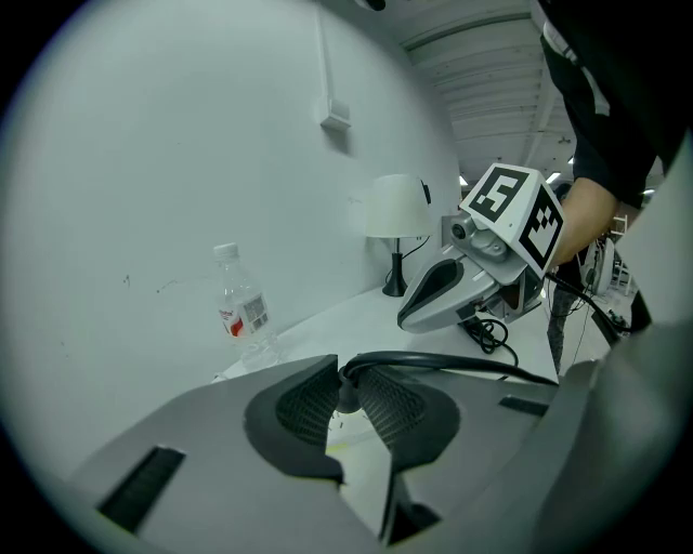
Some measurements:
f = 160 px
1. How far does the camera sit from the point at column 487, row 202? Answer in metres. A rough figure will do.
roughly 0.11 metres
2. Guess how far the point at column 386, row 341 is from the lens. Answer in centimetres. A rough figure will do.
roughly 31 centimetres
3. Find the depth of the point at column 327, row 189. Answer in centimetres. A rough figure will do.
roughly 41 centimetres
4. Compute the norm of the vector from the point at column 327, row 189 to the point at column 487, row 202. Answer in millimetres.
roughly 392 millimetres
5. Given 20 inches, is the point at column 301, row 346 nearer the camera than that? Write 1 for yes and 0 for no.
1
